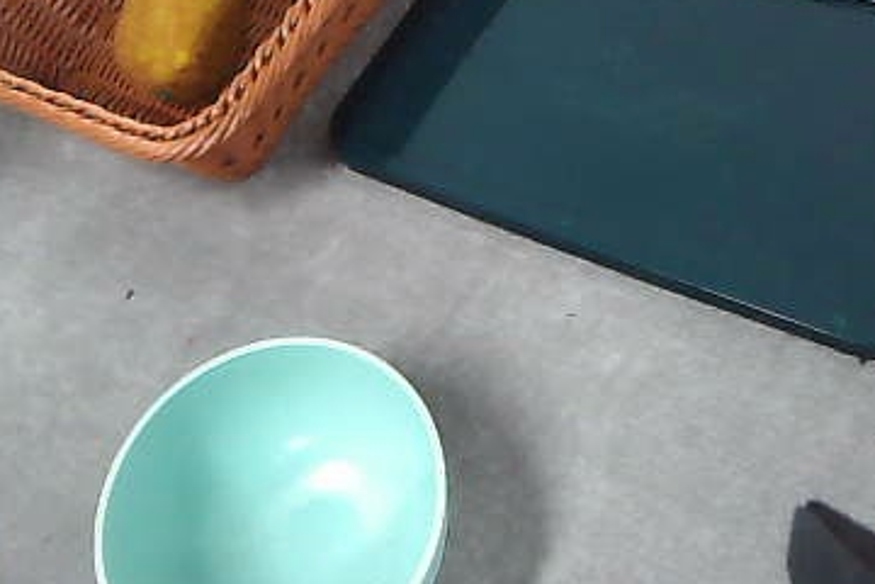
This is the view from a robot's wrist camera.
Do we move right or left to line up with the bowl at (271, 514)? Left
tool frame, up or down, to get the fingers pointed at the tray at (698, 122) Down
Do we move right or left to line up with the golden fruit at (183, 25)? Left
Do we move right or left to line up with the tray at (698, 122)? Right
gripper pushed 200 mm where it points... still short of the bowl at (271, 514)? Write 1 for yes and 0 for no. 1
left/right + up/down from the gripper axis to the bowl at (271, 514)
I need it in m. 0.044 m left, 0.160 m down
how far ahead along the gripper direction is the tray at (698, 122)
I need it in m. ~0.338 m
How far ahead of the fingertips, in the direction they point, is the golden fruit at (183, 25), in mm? ~406 mm
